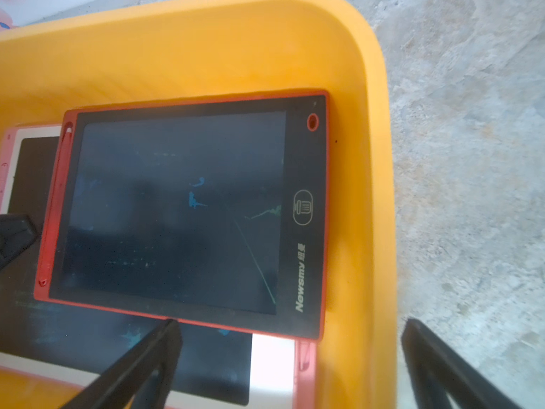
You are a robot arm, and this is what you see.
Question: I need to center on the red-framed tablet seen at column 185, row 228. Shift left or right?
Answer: Easy: left.

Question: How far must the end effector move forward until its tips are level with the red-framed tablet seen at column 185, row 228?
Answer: About 5.8 cm along the axis.

